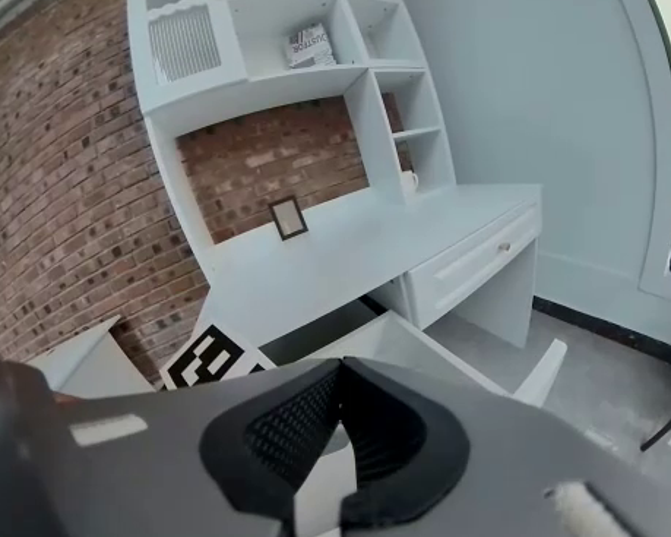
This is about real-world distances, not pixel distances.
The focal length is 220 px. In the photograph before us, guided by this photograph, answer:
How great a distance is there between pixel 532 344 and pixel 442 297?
2.751 ft

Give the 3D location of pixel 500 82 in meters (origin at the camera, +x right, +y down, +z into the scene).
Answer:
(0.675, -0.742, 0.576)

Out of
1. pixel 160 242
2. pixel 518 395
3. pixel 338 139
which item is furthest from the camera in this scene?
pixel 338 139

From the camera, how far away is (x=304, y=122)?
80.1 centimetres

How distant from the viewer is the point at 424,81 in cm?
64.1

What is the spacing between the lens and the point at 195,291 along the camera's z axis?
2.718 feet

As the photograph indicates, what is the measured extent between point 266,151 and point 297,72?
35.4 centimetres

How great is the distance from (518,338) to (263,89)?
137.6cm

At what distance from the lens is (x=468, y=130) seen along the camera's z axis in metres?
0.828

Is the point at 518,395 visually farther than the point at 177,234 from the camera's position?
No

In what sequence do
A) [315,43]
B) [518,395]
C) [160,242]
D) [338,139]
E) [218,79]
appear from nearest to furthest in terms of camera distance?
1. [518,395]
2. [218,79]
3. [315,43]
4. [160,242]
5. [338,139]

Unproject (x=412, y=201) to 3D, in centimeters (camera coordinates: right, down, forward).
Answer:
(28.1, -24.2, 74.5)

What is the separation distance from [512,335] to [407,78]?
1.194m

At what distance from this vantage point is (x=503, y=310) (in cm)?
81.9

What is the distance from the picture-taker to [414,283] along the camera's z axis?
1.225 feet

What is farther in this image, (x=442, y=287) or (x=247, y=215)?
(x=247, y=215)

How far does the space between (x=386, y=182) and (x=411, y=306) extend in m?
0.547

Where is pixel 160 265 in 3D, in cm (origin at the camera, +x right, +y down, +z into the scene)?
(-69.8, 0.1, 74.9)

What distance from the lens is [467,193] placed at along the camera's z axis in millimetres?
658

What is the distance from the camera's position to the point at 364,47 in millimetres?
522

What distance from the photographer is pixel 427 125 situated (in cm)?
74.7

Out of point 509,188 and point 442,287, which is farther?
point 509,188

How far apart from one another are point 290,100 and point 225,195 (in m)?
0.438
